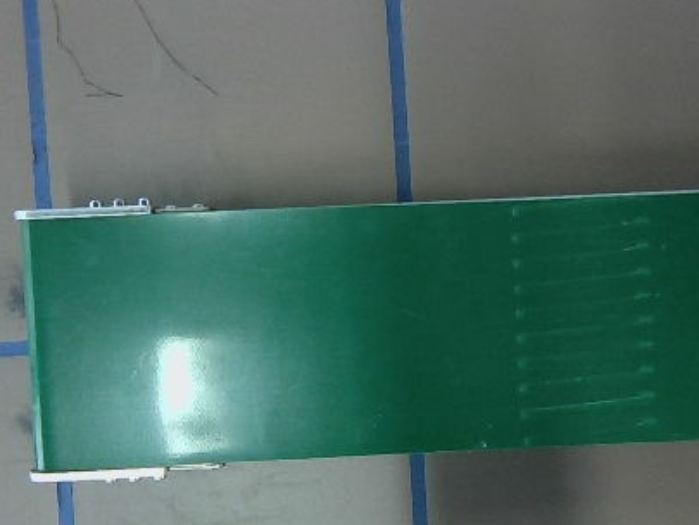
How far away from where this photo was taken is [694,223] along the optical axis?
0.473 meters

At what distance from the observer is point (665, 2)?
1.780 feet

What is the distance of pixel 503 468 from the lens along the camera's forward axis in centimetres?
54.1

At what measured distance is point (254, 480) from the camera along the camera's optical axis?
54.5 cm

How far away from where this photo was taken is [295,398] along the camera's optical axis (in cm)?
47.7

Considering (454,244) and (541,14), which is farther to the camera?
(541,14)

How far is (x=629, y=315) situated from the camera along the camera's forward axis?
47.3cm

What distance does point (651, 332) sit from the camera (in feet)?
1.551

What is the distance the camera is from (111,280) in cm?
47.9

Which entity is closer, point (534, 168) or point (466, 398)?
point (466, 398)

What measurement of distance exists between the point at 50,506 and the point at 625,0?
52.2cm

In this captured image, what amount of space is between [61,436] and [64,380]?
33mm

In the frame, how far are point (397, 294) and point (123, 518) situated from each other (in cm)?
25.2

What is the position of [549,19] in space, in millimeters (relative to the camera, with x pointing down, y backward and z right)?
(-164, -544, 135)

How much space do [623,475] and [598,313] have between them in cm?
14.1

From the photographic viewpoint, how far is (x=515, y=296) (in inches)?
18.70

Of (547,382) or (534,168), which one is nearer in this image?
(547,382)

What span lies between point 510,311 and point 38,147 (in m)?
0.332

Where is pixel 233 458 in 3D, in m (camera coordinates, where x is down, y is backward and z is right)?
(0.118, -0.476, -0.069)

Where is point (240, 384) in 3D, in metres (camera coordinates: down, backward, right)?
(0.073, -0.477, -0.065)

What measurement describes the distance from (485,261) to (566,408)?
0.101 m
